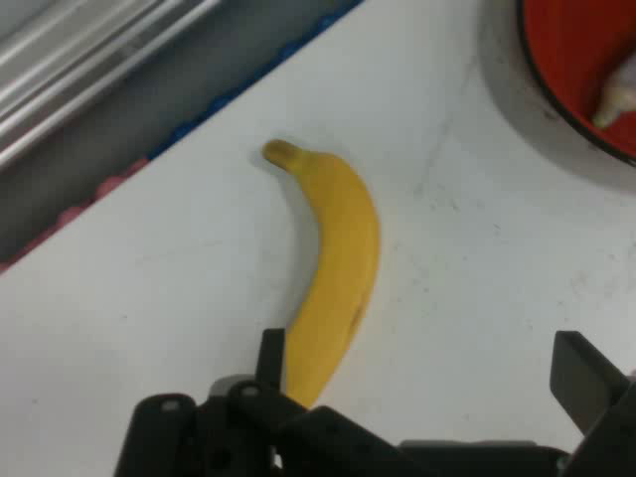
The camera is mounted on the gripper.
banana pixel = (334, 269)
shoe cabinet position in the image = Not in view.
